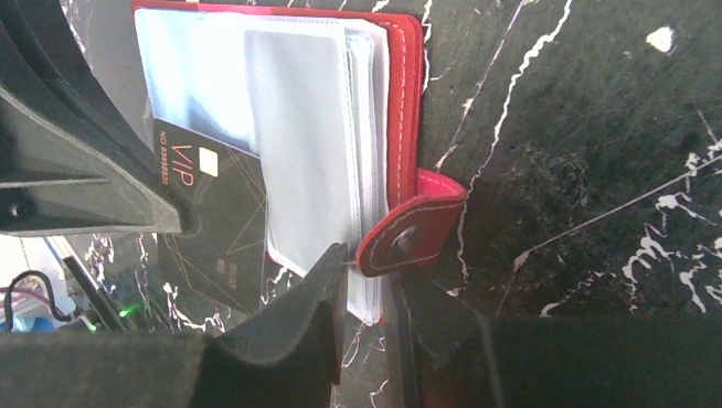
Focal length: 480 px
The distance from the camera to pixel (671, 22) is 3 in.
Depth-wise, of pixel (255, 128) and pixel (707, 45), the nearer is pixel (707, 45).
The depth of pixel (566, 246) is 4 in.
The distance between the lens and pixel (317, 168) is 6 in.
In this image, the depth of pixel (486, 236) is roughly 5 in.
